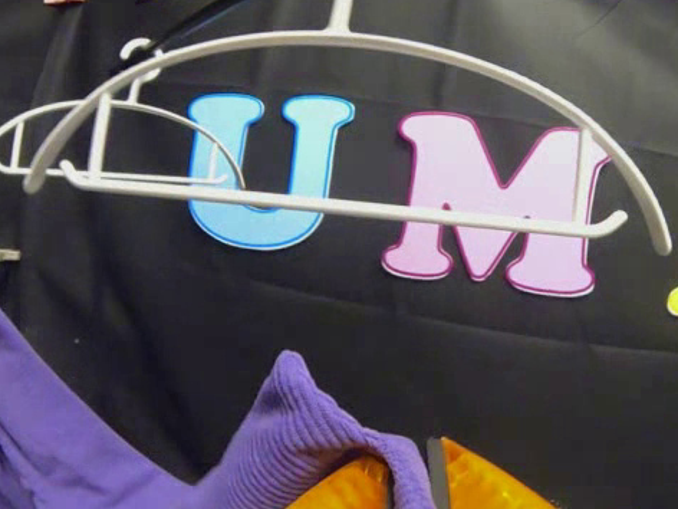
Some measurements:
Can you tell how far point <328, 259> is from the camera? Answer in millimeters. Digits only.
780
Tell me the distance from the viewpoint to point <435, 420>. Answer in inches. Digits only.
30
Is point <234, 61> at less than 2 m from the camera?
Yes.
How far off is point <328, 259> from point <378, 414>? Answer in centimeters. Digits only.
33
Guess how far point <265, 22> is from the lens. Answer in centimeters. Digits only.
78
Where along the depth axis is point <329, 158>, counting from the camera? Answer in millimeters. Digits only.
773
